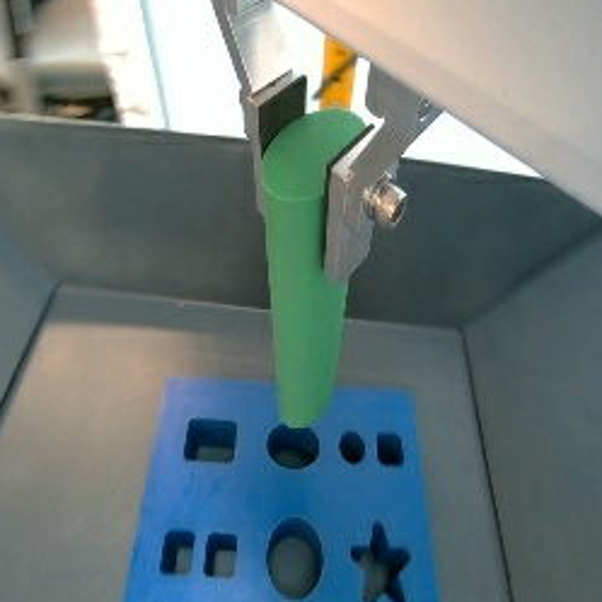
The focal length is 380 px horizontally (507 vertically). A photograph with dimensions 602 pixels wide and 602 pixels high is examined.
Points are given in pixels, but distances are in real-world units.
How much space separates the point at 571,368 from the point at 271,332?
29.8cm

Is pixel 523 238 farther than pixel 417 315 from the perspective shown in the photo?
No

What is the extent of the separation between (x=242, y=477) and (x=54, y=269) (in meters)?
0.30

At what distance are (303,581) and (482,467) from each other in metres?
0.20

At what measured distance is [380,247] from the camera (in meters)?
0.41

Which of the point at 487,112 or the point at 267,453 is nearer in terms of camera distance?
the point at 487,112

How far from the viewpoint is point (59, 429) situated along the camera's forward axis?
0.37m

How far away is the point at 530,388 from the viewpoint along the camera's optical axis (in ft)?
1.22

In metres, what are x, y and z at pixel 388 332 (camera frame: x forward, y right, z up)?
(0.449, 0.103, -0.028)

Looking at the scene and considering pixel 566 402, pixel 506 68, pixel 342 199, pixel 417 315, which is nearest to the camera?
pixel 506 68

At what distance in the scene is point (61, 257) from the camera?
423mm

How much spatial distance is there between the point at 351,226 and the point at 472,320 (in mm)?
373

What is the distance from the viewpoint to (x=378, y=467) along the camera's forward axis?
322 millimetres

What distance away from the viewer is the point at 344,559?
28.8 cm

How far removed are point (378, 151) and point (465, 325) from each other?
0.39m

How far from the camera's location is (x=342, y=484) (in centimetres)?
31.4

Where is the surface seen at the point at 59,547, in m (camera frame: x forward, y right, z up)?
(0.320, -0.210, -0.161)

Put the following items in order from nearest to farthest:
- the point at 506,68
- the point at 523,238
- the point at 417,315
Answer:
the point at 506,68 < the point at 523,238 < the point at 417,315

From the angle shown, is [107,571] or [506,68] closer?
[506,68]

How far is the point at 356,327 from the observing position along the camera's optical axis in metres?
0.45

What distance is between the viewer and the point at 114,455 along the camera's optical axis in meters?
0.36

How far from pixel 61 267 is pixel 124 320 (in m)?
0.09

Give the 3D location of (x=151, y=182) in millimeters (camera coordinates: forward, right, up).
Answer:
(377, -152, 90)
